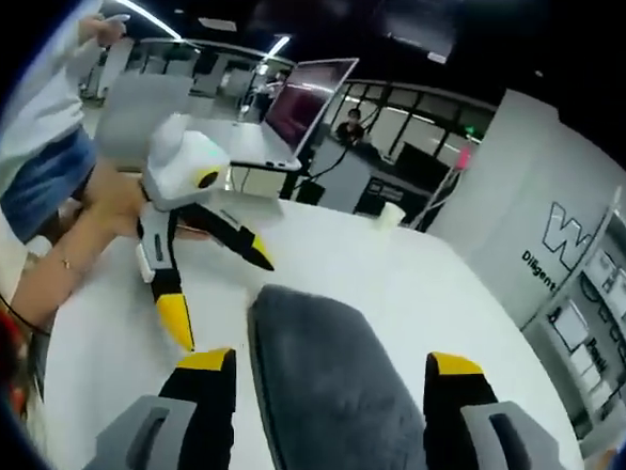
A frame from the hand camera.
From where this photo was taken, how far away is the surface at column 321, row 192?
7.7ft.
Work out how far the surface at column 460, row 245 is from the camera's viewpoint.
7.2ft.
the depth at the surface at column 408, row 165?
11.0ft.
